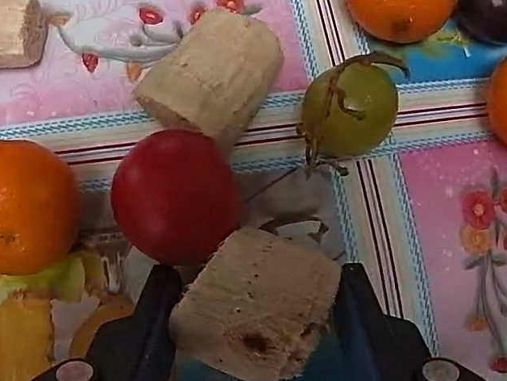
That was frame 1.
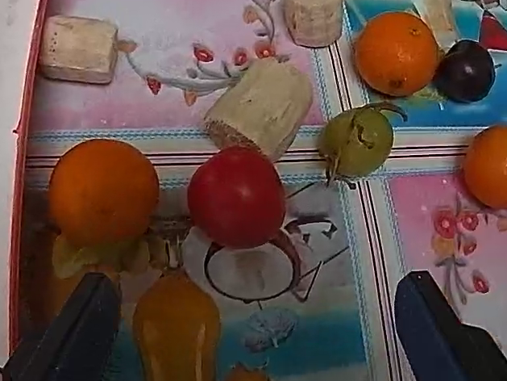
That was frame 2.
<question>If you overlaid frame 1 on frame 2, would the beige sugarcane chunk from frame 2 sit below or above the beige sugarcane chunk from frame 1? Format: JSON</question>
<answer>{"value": "above"}</answer>
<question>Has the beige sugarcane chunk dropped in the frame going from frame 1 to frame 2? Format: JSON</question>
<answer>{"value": "no"}</answer>
